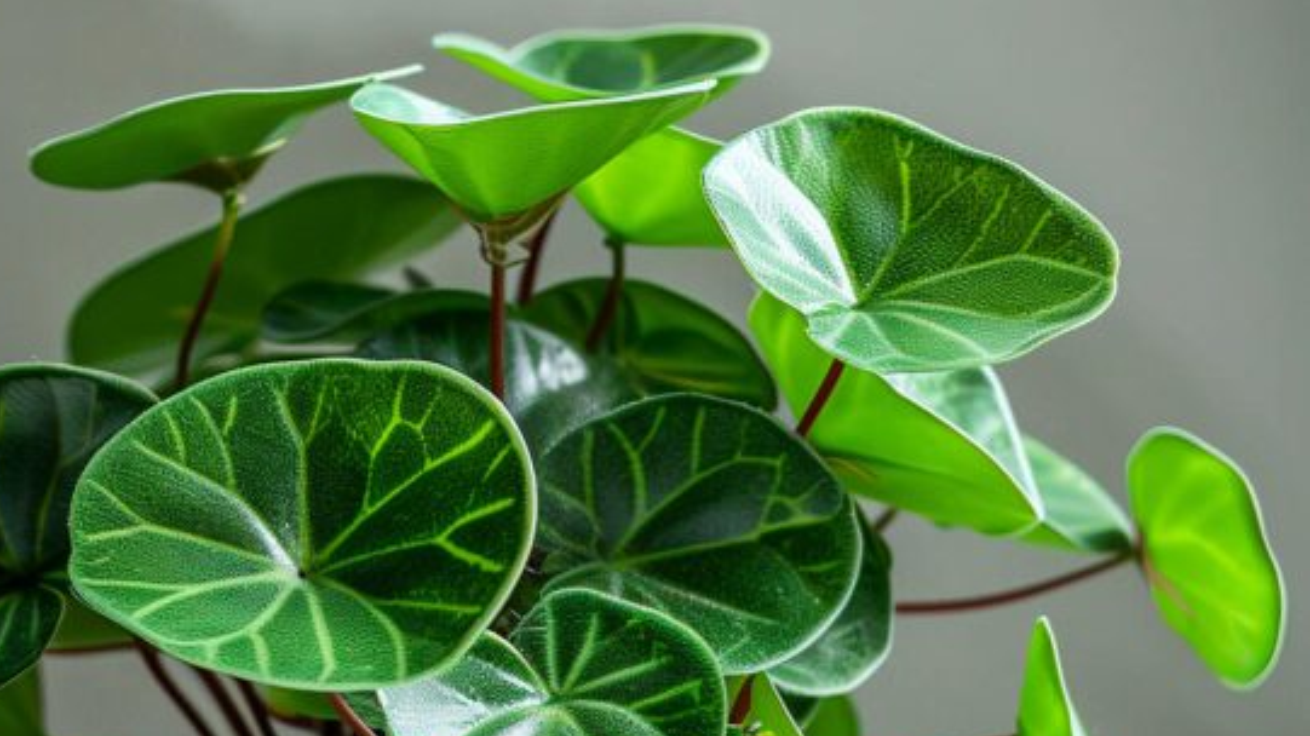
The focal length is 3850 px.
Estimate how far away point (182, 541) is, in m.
0.64
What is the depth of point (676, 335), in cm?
79.0
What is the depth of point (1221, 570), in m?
0.75
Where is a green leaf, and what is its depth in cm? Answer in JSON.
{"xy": [308, 521], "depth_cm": 64.9}
